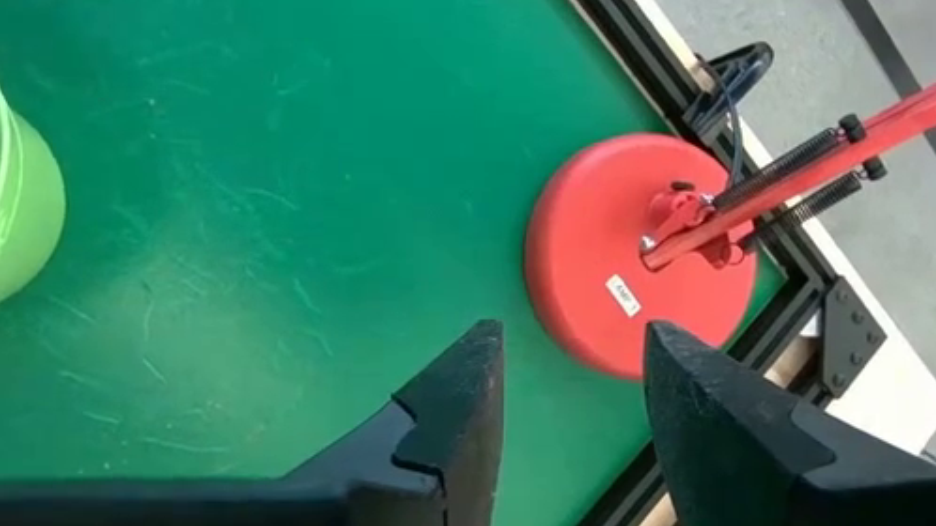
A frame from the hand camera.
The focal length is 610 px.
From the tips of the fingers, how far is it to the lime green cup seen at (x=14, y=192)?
That's about 20.5 cm.
